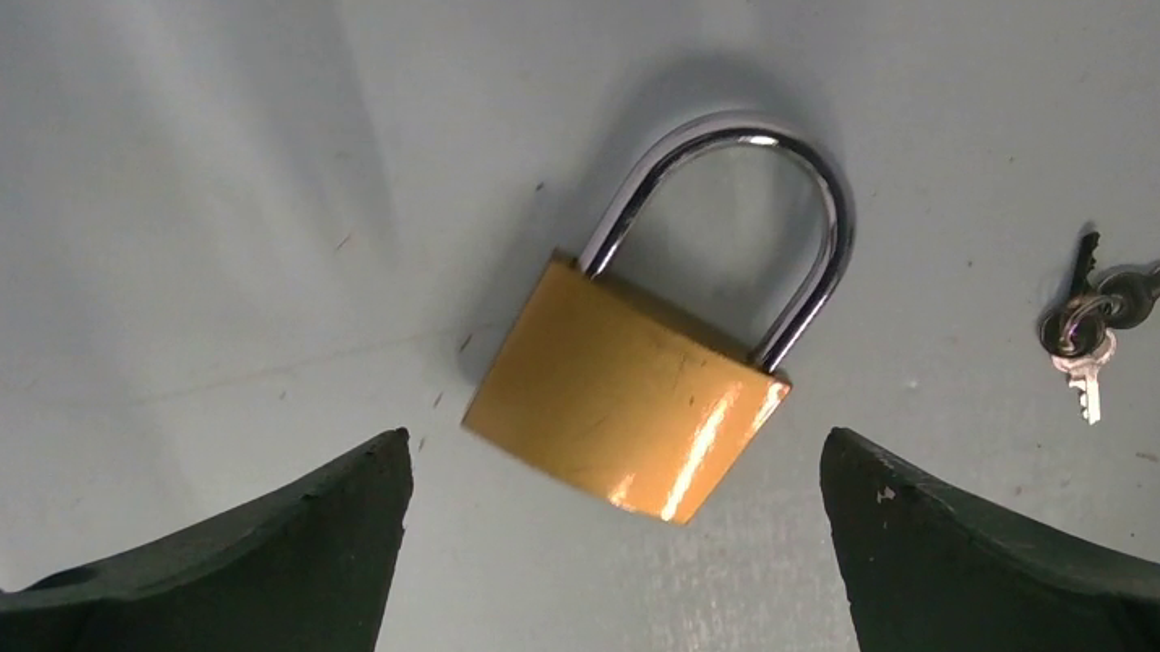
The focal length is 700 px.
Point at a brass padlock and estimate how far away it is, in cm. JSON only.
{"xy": [628, 399], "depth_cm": 16.3}
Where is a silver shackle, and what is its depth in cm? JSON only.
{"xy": [724, 128], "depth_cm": 15.3}
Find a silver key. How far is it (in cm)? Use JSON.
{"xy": [1082, 367], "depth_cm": 18.2}
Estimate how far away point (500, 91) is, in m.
0.15
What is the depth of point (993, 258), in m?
0.17
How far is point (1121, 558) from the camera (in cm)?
7.9
